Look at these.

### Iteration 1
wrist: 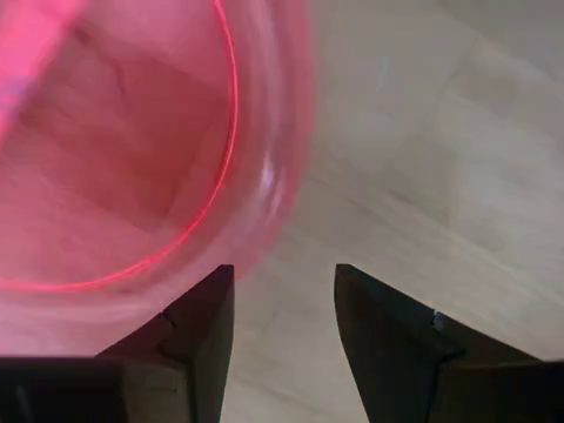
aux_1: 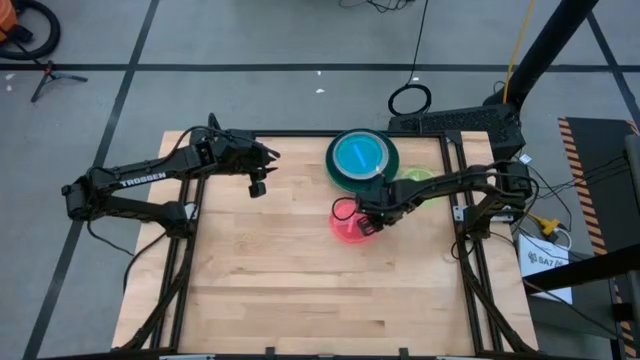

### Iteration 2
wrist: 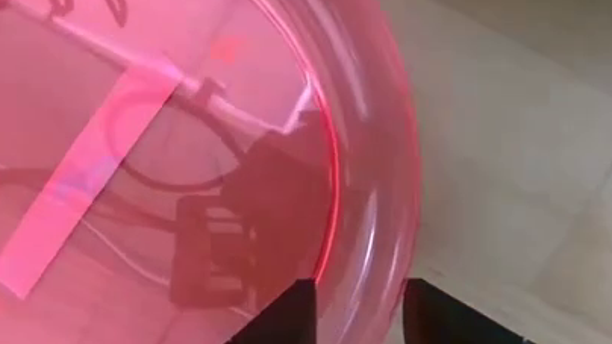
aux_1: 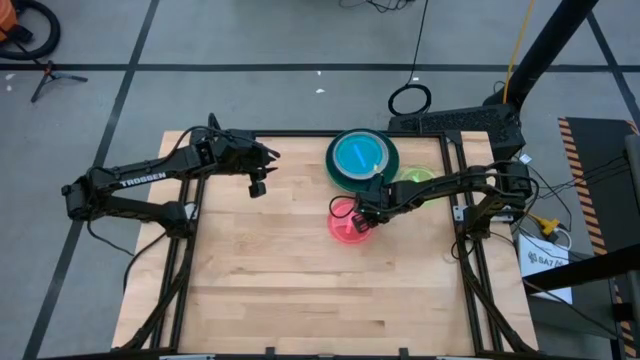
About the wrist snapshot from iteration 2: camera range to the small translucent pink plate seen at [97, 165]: 4.6 inches
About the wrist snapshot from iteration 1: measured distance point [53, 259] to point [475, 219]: 5.1 inches
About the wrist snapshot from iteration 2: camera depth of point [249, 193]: 4.5 inches
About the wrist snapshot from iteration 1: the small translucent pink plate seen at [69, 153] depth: 4.2 inches
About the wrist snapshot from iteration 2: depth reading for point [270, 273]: 4.5 inches
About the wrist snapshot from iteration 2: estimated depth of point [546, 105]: 4.3 inches
